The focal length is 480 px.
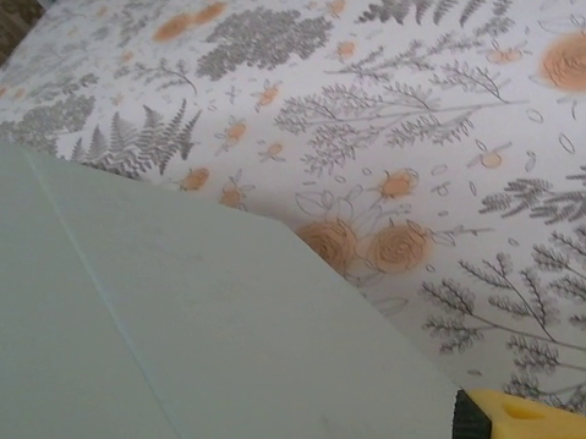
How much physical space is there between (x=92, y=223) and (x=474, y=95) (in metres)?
0.215

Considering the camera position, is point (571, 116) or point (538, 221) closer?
point (538, 221)

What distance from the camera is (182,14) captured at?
47.8 cm

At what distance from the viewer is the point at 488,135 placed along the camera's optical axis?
23.9cm

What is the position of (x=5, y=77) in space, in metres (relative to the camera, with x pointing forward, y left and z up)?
(0.581, 0.330, 0.163)

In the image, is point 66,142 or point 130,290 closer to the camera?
point 130,290

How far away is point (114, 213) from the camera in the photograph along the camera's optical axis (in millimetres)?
130

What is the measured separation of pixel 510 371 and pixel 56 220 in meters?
0.159

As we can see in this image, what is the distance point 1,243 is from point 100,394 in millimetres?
40

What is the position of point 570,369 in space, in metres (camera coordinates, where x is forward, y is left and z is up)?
(0.164, -0.101, -0.055)

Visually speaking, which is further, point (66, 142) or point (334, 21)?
point (66, 142)

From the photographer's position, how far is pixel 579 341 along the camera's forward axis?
0.550ft

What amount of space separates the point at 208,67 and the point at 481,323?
0.998ft

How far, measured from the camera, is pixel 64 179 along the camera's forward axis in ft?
0.434

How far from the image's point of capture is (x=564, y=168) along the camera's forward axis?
210 millimetres

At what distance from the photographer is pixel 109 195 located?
0.454 feet

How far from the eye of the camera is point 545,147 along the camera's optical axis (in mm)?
221

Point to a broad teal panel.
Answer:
(159, 356)
